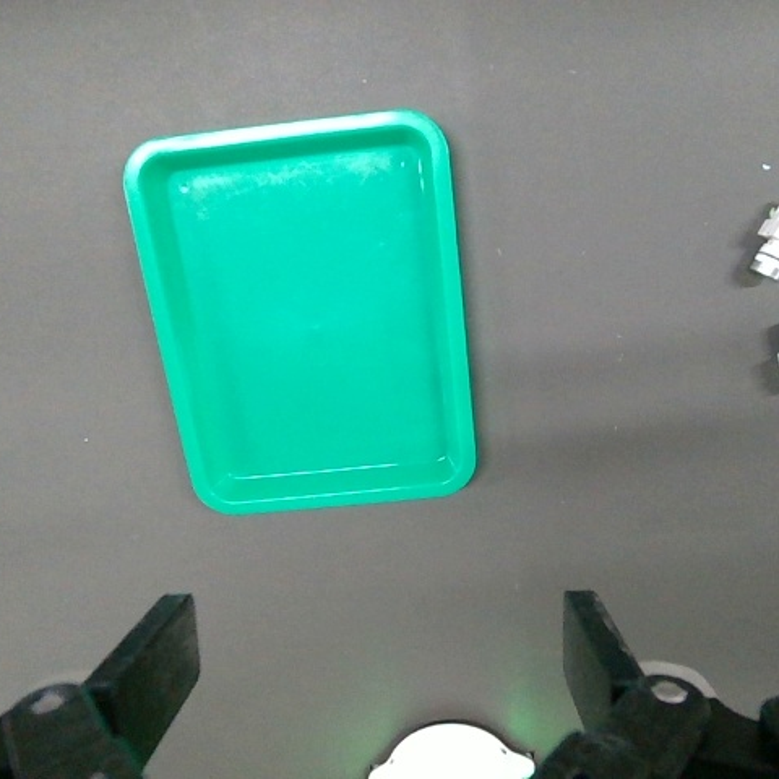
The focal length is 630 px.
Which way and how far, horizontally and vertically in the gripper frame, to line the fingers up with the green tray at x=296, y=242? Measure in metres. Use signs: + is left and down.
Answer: [0.099, -0.161]
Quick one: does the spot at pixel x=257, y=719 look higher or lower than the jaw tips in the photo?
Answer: lower
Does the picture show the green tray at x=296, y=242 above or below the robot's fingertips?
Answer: above
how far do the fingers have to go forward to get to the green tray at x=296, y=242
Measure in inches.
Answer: 15.5
